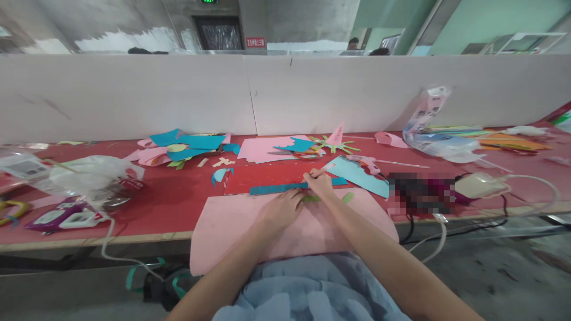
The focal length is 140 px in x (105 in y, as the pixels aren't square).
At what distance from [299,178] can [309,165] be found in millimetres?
92

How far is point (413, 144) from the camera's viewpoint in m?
0.651

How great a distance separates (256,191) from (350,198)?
26.6 cm

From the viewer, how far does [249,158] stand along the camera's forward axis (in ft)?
1.844

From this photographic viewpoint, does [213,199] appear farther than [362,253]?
Yes

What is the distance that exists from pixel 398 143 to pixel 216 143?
0.833 m

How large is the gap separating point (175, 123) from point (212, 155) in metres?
0.347

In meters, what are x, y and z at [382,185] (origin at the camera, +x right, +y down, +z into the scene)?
(0.318, 0.102, 0.430)

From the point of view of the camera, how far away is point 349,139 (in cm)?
71.0

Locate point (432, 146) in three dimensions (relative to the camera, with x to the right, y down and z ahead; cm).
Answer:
(64.3, -7.5, 58.9)

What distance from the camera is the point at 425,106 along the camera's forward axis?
63.2 centimetres

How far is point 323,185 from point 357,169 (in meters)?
0.213

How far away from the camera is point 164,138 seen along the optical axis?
64.0 centimetres

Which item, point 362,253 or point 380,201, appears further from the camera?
point 380,201

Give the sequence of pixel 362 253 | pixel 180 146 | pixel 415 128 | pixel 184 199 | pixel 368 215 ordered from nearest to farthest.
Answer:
1. pixel 362 253
2. pixel 368 215
3. pixel 184 199
4. pixel 180 146
5. pixel 415 128

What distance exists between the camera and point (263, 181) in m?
0.441

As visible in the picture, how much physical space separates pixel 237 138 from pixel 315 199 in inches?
20.77

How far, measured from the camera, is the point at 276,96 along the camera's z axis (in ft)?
1.968

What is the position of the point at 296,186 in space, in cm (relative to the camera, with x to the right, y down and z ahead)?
(5.2, 10.6, 41.7)

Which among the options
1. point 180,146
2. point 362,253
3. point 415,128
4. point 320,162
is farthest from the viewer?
point 415,128

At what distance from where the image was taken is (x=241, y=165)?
523mm

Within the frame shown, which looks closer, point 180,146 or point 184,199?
point 184,199

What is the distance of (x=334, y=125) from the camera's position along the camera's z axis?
0.720 m
